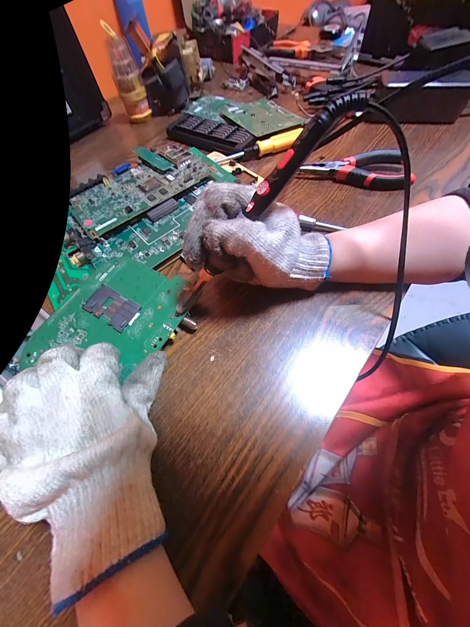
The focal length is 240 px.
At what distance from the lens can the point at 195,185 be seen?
31.8cm

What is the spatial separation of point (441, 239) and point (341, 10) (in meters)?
0.852

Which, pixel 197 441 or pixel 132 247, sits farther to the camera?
pixel 132 247

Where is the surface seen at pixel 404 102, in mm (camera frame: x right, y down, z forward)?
(259, -321, 365)

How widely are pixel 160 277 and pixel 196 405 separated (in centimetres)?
13.2

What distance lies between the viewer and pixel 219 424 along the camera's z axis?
196 millimetres

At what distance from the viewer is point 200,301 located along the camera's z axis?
0.835ft

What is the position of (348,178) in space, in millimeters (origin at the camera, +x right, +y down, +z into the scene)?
(154, -183, 325)

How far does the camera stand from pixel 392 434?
0.983 ft

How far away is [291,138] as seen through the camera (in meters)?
0.365

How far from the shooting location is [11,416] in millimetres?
157

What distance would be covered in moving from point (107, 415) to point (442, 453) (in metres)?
0.334

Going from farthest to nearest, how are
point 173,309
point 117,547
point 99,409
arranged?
point 173,309 → point 99,409 → point 117,547

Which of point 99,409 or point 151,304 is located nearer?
point 99,409

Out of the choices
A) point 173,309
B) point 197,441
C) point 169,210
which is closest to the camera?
point 197,441

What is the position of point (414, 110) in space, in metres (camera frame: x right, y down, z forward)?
(0.279, -0.316, 0.372)

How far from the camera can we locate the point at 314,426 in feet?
0.633

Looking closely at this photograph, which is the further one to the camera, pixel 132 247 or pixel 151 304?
pixel 132 247

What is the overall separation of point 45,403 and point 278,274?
189mm

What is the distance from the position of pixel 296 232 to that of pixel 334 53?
58.7 cm

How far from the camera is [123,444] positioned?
15.2 cm

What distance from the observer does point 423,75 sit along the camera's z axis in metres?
0.353

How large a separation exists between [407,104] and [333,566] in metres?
0.645
